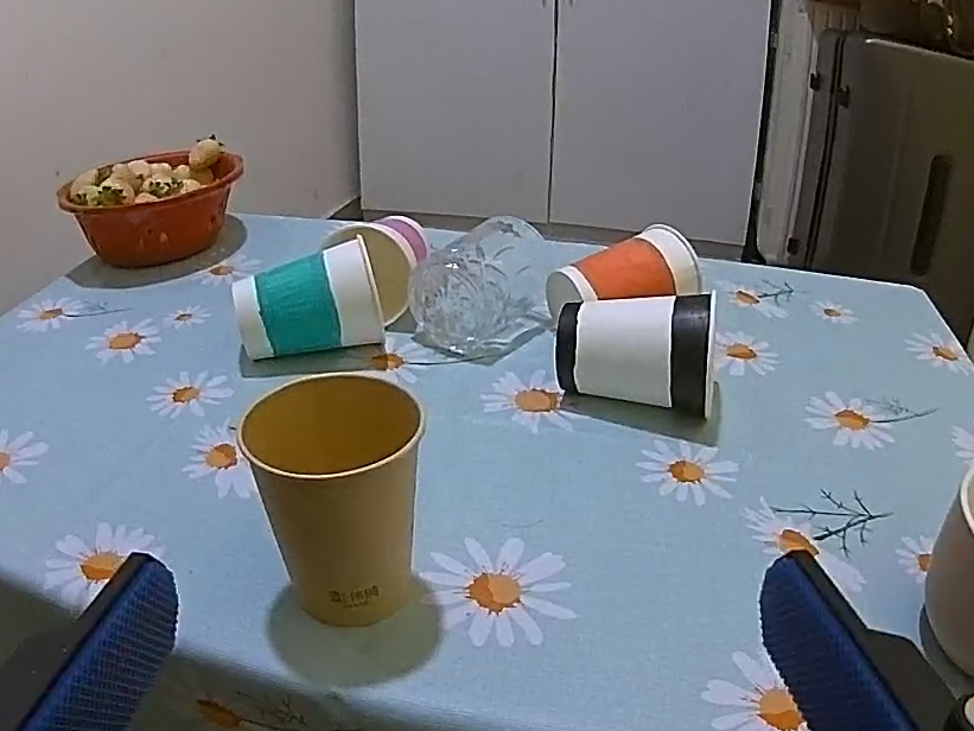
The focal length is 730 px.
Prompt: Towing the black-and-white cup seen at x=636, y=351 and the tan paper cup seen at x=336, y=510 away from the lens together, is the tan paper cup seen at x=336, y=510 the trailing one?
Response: yes

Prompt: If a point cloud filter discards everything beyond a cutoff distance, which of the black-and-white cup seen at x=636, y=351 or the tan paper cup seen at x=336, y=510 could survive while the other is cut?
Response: the tan paper cup

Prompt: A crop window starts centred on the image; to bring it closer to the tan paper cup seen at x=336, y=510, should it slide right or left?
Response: left

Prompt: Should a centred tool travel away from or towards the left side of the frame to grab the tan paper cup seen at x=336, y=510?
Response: towards

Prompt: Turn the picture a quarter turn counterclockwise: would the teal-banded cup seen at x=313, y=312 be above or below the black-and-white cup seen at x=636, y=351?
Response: below

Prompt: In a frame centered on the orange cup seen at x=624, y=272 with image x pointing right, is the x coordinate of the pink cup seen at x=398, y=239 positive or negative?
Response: negative

